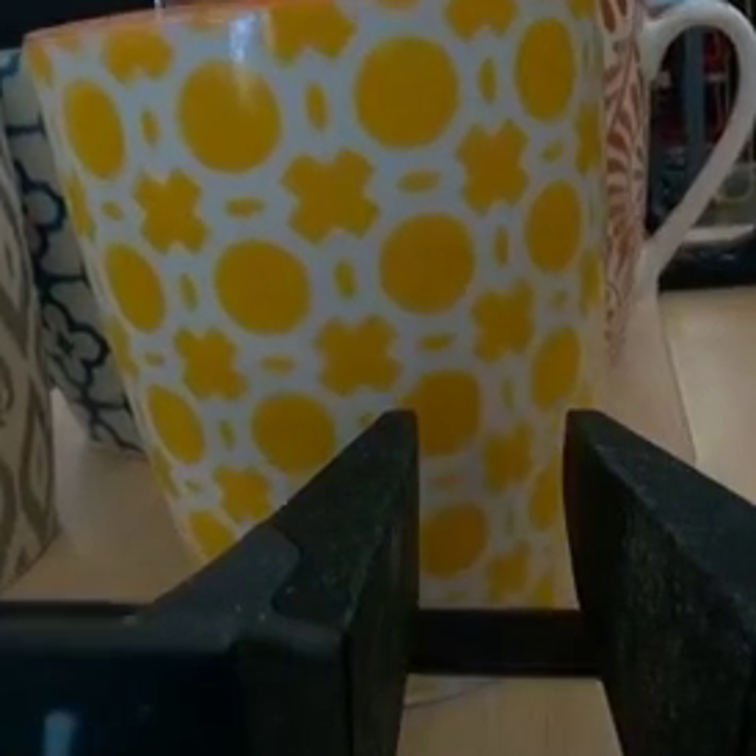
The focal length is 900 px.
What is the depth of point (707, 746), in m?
0.068
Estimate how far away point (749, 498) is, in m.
0.445
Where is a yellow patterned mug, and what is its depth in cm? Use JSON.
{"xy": [340, 269], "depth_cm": 10.6}
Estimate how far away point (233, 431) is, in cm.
11.6
